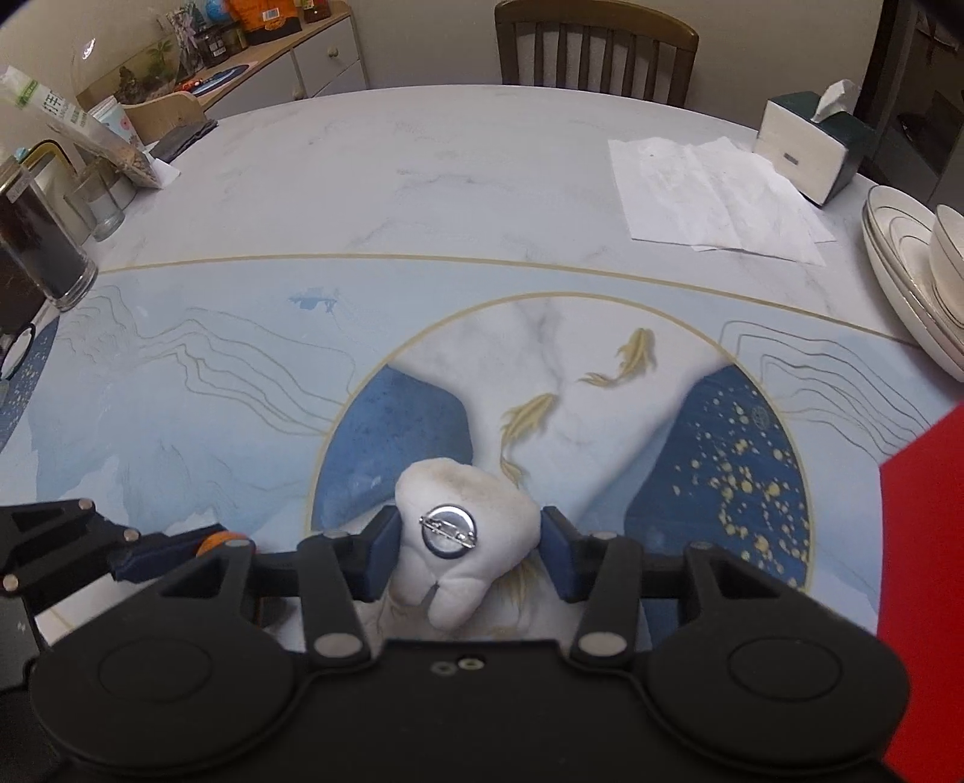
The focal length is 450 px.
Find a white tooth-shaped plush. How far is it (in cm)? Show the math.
Position in the image: (503, 512)
Edge pixels: (395, 496), (499, 576)
Size in pixels = sqrt((499 - 395)^2 + (576 - 496)^2) = 131 px
Physical size ≈ 4.0 cm
Distance from the camera = focal length * physical size / size in pixels = 450 * 4.0 / 131 = 13.7 cm
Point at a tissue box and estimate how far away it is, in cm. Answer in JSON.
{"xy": [818, 156], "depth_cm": 24.7}
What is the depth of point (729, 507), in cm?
18.0
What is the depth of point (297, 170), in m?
0.345
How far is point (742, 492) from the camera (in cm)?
18.3
